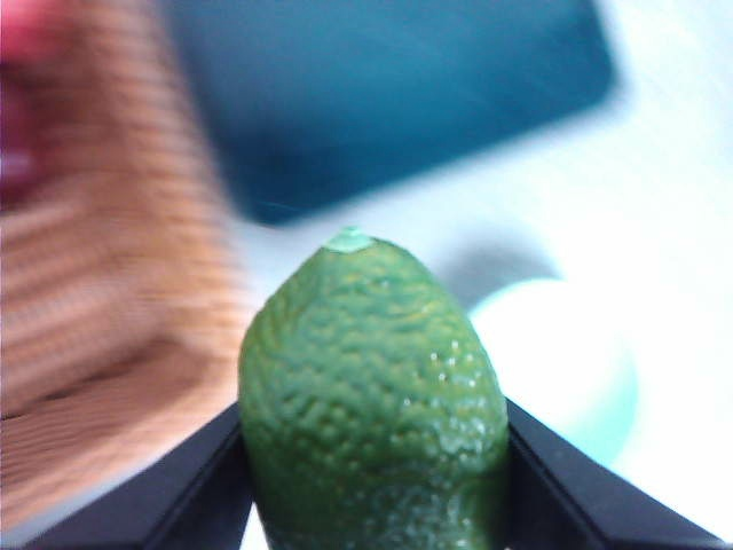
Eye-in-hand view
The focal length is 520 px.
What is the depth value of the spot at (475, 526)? 3.3 in
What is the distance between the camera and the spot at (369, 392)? 3.0 in
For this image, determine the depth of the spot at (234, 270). 11.1 in
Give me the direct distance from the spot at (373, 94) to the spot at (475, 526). 10.6 in
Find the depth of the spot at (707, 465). 14.2 in
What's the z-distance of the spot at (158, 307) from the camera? 10.4 in
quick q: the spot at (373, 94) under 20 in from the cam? yes
